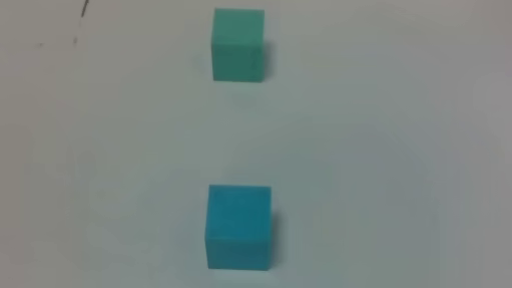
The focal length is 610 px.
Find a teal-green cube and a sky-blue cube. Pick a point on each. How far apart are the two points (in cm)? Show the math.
Teal-green cube: pixel (239, 44), depth ≈ 47.5 cm
Sky-blue cube: pixel (239, 227), depth ≈ 37.5 cm
Offset across the image ≈ 13.9 cm
Depth offset = 47.5 − 37.5 = 10.0 cm
Total distance = √(offset across the image² + depth offset²) = √(13.9² + 10.0²) = 17.1 cm
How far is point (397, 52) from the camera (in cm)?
53.3
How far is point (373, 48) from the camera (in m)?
0.535
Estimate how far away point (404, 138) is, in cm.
47.5
